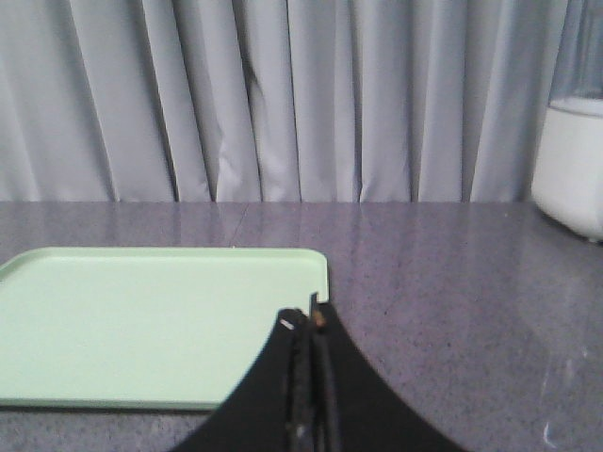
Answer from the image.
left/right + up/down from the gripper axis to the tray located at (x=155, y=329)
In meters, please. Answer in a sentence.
Shift 0.136 m to the left and 0.179 m down.

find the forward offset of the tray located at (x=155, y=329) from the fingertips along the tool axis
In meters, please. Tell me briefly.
Approx. 0.267 m.

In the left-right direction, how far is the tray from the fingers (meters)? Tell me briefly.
Roughly 0.136 m to the left for the tray.

